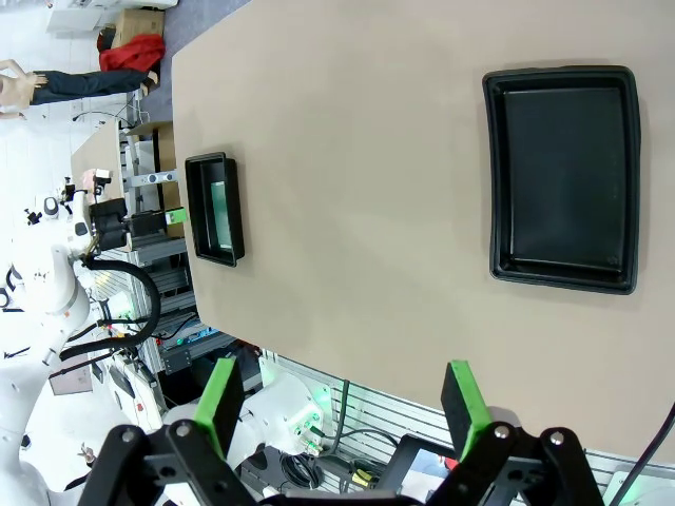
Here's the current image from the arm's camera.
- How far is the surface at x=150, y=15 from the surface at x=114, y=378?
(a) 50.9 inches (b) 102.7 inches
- b
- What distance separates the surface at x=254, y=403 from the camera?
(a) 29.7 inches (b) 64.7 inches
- a
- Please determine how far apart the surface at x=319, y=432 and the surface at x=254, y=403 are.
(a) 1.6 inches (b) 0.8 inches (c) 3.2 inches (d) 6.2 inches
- d
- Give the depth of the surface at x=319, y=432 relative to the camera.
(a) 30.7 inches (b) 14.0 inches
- a
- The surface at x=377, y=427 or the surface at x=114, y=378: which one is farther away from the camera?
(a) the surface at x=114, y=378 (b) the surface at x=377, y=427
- a
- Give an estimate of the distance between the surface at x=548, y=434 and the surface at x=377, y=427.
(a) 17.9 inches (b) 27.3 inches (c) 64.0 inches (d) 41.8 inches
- b
